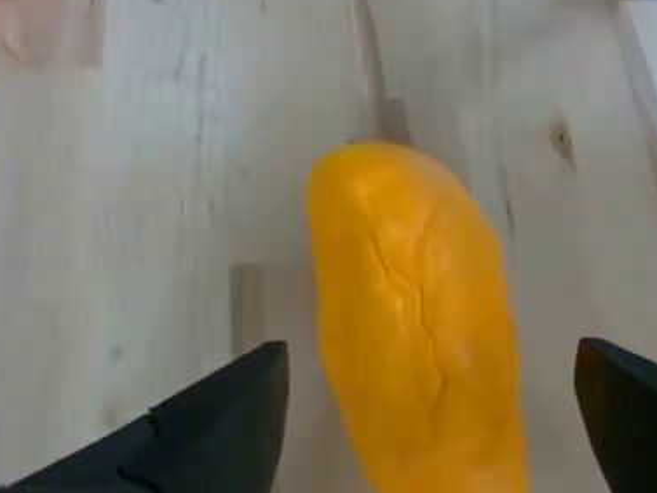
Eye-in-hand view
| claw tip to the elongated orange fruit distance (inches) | 1 |
